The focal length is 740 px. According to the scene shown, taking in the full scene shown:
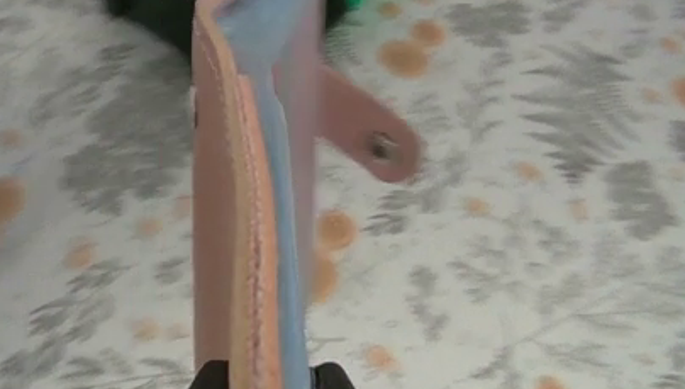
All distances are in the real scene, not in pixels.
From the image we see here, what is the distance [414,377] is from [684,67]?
39.6cm

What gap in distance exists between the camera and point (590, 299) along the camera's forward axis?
511 mm

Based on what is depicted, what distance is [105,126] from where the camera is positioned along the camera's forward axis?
0.50 m

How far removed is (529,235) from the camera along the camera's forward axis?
52.9 centimetres

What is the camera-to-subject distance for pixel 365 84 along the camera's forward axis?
0.57 metres

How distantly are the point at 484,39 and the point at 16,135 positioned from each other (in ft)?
1.26

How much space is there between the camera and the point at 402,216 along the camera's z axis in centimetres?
51.3

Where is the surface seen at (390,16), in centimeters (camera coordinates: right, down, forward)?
(3.9, -15.2, 62.2)

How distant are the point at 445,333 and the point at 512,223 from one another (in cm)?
10.4

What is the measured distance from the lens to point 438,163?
21.46 inches

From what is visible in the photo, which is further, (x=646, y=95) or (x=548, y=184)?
(x=646, y=95)

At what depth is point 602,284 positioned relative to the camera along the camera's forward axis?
52.0cm

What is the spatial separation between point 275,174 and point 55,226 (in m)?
0.40

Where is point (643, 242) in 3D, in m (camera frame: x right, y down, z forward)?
(0.210, 0.032, 0.547)

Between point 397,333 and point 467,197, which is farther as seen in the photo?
point 467,197

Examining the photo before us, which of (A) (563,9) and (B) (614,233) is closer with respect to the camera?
(B) (614,233)

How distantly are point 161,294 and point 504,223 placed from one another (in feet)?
0.79

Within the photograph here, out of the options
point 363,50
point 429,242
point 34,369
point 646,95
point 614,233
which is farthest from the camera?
point 646,95

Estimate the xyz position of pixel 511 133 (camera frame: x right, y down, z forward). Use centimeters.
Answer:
(12.7, -4.8, 57.8)

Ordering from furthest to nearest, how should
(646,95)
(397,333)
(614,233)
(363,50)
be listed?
1. (646,95)
2. (363,50)
3. (614,233)
4. (397,333)

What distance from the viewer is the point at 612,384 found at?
481mm

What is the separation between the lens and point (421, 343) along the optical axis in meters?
0.47

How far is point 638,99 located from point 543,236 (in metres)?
0.18
